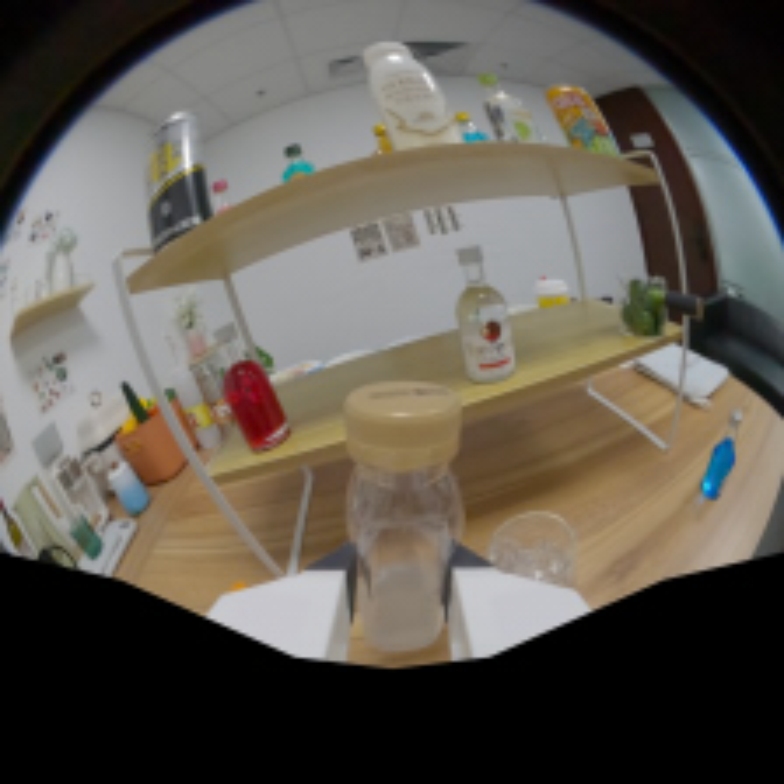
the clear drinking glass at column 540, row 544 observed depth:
7.6 inches.
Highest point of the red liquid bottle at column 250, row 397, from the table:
8.9 inches.
